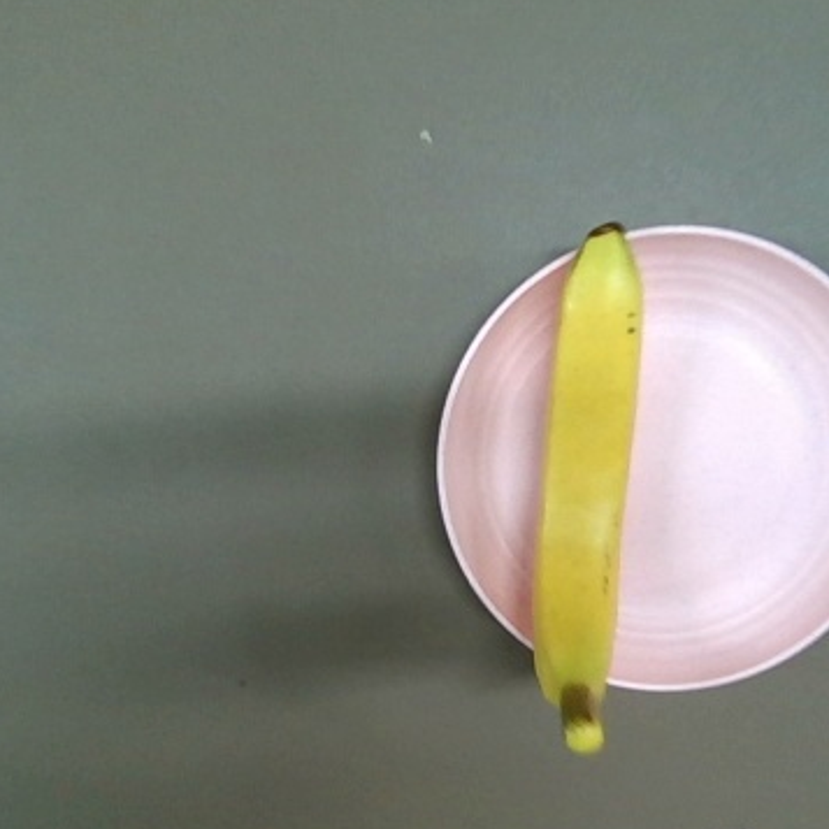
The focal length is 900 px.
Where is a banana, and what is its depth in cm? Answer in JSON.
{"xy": [597, 351], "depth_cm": 34.2}
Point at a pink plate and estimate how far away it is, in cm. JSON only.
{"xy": [767, 491], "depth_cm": 39.6}
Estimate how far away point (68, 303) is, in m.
0.396
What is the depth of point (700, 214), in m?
0.380
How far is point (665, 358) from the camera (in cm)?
38.6
